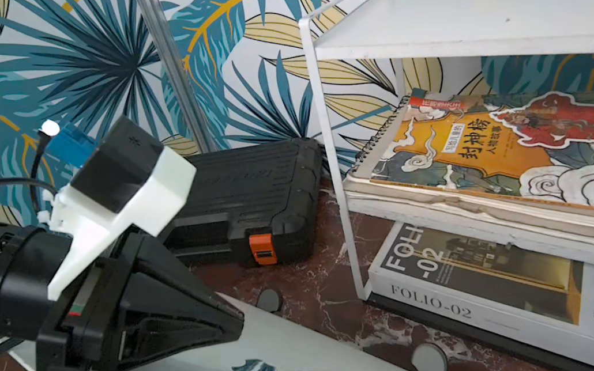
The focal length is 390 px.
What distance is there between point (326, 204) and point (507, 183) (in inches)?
16.29

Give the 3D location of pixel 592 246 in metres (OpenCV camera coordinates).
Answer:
(0.246, 0.047, 0.320)

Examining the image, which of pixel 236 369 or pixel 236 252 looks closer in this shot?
pixel 236 369

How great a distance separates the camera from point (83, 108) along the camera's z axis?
0.781 meters

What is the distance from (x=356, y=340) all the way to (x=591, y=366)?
25.6 cm

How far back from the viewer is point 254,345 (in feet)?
1.074

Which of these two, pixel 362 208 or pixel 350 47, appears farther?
pixel 362 208

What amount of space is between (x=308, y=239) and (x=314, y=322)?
0.123 m

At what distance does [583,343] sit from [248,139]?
72.3 centimetres

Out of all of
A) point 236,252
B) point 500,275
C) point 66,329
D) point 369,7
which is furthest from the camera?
point 236,252

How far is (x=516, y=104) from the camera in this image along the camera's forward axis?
44.4 cm

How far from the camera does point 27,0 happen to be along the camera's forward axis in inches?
26.46

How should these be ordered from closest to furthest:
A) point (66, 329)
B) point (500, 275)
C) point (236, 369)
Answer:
point (66, 329), point (236, 369), point (500, 275)

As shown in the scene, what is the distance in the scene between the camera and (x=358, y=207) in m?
0.445

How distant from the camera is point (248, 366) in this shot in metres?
0.293

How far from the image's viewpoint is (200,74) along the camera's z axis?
90.6 centimetres

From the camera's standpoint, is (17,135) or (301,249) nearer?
(301,249)

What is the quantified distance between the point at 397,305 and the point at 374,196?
0.179 m

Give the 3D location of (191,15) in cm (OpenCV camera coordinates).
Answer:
(-22.4, -33.8, 82.0)

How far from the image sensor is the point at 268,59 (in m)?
0.772

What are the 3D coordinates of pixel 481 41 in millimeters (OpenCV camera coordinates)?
(135, -98, 277)

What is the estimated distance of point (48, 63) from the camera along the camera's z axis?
71.5 centimetres

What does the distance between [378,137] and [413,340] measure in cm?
24.3
